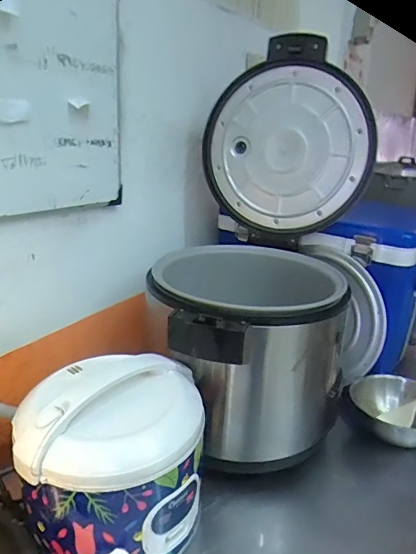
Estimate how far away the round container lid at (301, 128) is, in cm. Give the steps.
Endpoints: (289, 33), (289, 248)
True size: about 46.6 cm
Apparent size = 248 - 33 = 215 px
Focal length: about 440 px
Distance = focal length * true size / apparent size = 440 * 46.6 / 215 = 95.4 cm
